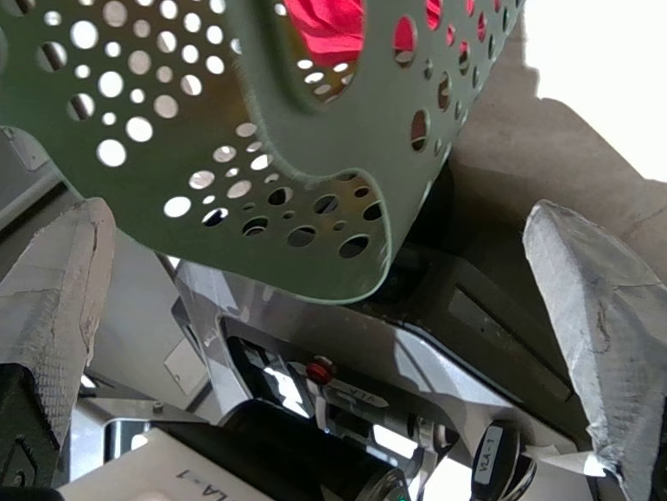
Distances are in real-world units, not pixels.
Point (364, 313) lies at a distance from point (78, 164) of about twenty-four centimetres.
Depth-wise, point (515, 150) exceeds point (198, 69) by sixteen centimetres.
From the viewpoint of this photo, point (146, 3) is thirty-nine centimetres away.
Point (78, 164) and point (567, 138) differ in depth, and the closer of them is point (78, 164).
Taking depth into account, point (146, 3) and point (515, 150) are thirty-eight centimetres apart.
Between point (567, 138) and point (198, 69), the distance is thirty-five centimetres.
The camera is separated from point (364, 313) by forty-four centimetres.
